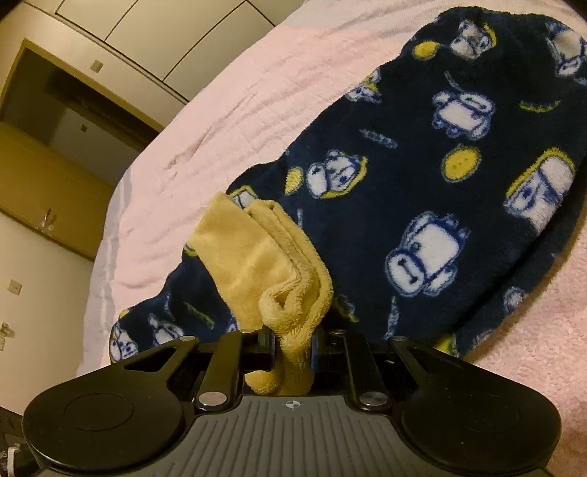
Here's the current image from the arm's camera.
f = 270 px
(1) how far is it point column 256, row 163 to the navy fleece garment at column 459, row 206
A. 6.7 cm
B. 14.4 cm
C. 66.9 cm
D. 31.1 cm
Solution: D. 31.1 cm
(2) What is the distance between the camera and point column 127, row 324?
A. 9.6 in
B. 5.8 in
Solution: A. 9.6 in
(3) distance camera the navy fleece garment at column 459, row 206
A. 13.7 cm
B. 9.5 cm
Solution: A. 13.7 cm
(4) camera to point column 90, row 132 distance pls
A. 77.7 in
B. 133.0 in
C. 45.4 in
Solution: A. 77.7 in
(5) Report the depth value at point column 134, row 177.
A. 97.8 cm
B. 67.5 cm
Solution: A. 97.8 cm
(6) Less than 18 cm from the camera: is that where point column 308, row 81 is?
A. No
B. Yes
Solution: A. No
